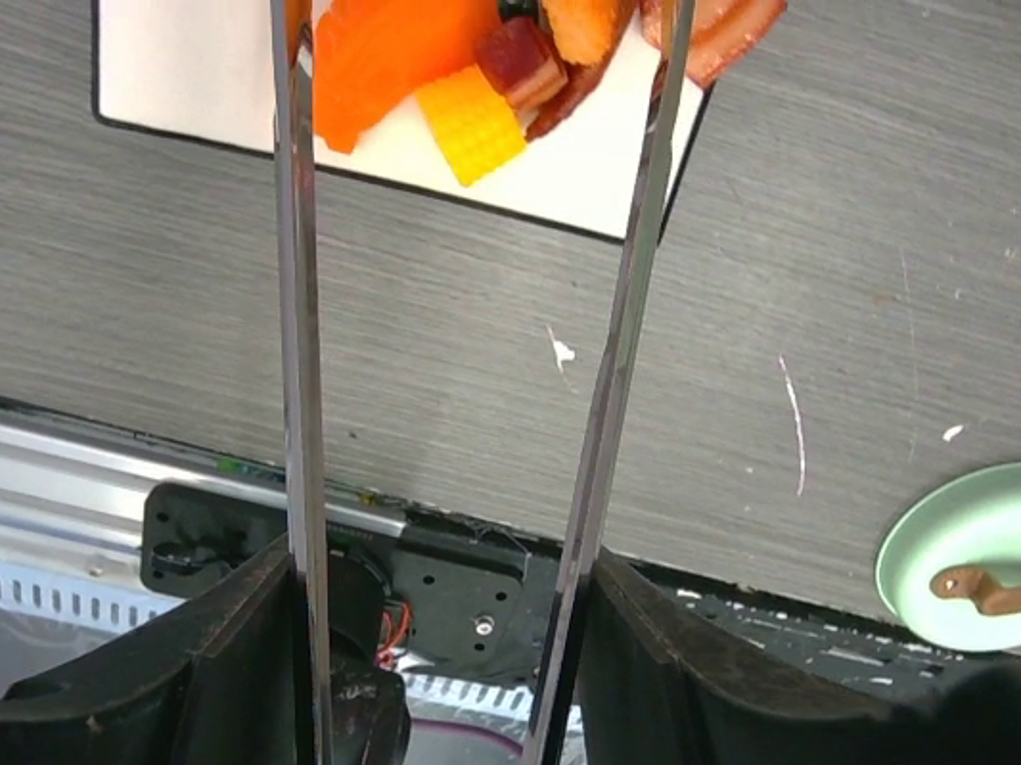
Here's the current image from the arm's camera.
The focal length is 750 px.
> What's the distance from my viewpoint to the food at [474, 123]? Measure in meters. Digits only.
0.24
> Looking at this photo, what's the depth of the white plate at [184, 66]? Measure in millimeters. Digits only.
258
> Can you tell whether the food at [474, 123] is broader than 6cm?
no
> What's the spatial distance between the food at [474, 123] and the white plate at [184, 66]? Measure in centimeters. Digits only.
10
